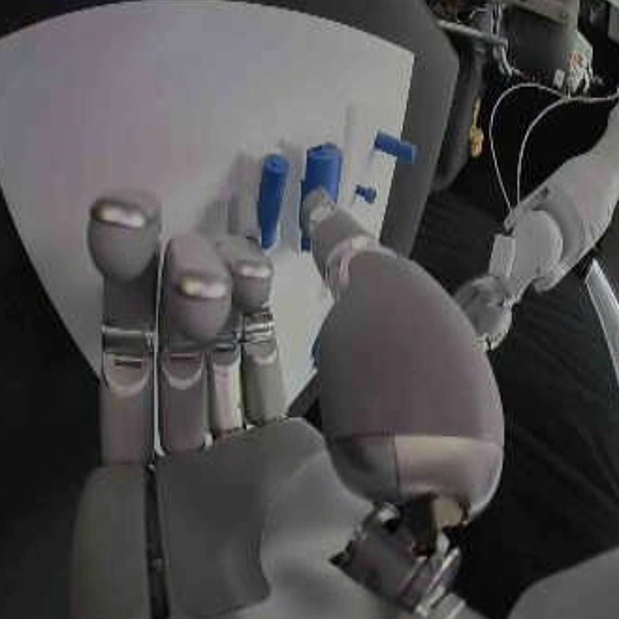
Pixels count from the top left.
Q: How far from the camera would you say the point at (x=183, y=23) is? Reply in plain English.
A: I'd estimate 2.8 in.
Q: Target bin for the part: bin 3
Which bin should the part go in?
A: Bin 3
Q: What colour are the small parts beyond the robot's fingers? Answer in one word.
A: Blue
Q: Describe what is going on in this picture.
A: A grey robotic hand with jointed metal fingers reaches over a pale board where several small blue parts are placed. Its thumb is in front of one of the parts. Another pale robotic limb and some thin cables can be seen on the right against a dark background.
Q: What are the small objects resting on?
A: A pale, flat board
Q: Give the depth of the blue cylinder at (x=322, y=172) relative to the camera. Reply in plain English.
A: 5.9 in from the camera.
